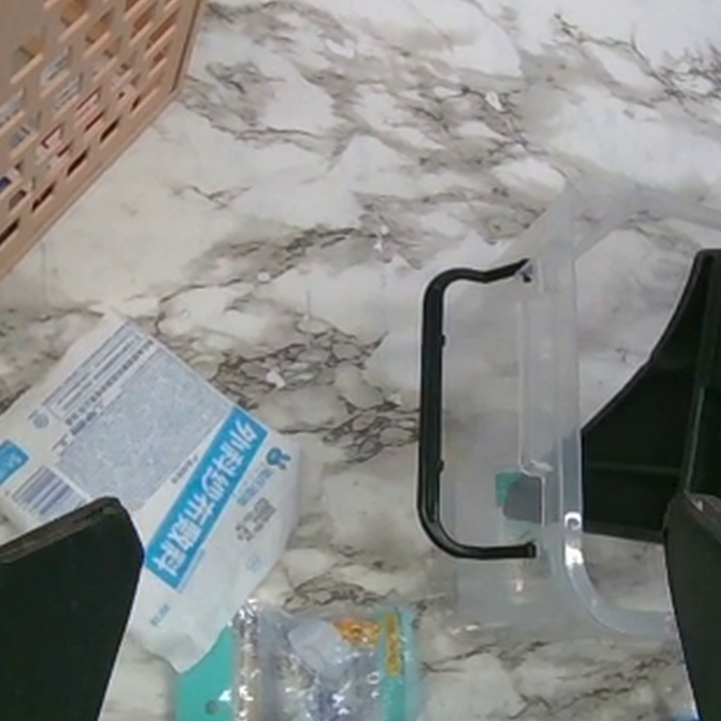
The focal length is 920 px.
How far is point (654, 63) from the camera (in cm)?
55.0
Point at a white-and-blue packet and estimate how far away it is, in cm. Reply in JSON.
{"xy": [145, 484], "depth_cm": 33.9}
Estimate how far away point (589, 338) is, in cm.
46.8
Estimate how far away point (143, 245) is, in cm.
38.3
